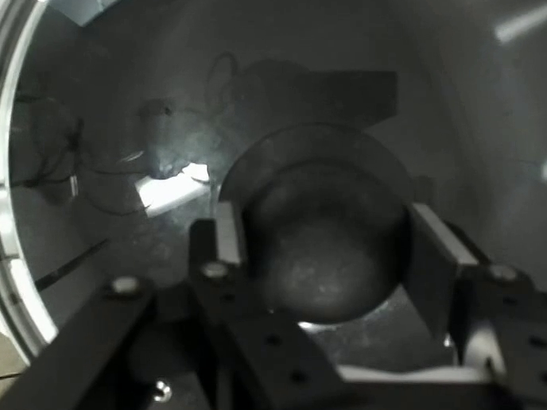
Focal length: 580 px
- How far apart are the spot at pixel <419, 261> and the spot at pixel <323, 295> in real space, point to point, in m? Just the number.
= 0.026
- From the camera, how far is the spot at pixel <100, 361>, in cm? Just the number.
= 9.5
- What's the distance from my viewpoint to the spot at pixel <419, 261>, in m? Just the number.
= 0.158
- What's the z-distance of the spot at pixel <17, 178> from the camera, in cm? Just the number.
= 21.7
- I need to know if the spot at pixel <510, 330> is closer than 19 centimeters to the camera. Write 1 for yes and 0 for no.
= 1
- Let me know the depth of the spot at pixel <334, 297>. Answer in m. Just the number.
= 0.156
